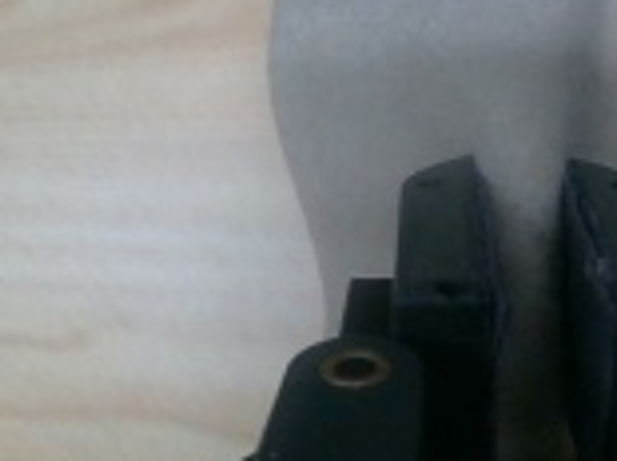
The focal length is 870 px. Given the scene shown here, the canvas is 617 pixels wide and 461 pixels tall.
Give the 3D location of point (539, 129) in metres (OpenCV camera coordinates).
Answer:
(0.037, -0.016, 0.134)

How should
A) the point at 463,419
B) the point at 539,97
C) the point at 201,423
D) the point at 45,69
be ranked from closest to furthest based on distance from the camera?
1. the point at 463,419
2. the point at 539,97
3. the point at 201,423
4. the point at 45,69

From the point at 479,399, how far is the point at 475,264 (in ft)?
0.042

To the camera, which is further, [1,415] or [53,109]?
[53,109]

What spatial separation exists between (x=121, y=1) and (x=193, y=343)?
0.099 metres

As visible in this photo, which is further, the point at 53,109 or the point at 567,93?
the point at 53,109

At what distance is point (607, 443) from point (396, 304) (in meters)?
0.023

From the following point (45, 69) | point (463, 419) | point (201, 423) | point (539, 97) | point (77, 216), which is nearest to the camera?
point (463, 419)

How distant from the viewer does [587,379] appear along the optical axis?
0.083 m

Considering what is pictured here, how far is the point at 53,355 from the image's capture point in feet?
0.644

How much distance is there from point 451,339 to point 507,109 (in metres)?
0.072

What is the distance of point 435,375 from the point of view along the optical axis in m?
0.077

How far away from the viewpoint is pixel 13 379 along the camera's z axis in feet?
0.644

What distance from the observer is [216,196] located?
0.203 m

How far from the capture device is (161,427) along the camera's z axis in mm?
183

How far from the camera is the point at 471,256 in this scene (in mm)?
84

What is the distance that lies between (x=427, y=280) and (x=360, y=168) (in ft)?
0.263

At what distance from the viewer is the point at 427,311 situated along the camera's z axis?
7.7 cm

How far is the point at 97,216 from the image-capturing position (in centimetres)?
20.8

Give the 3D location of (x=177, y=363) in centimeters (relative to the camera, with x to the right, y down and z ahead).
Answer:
(-2.7, 2.8, 18.8)

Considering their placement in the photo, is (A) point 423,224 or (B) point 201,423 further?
(B) point 201,423

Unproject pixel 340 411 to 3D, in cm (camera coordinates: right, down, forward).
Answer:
(0.3, 1.4, 6.7)
